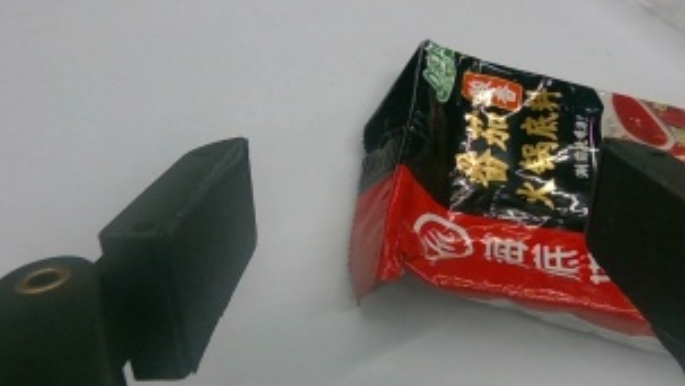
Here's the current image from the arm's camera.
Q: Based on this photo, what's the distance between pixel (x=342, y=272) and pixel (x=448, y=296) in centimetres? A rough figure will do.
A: About 5 cm.
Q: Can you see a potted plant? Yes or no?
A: No.
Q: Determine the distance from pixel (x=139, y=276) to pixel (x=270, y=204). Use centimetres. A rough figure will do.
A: 15 cm or so.
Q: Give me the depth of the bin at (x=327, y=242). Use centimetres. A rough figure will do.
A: This photo doesn't show any bin.
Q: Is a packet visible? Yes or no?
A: Yes.
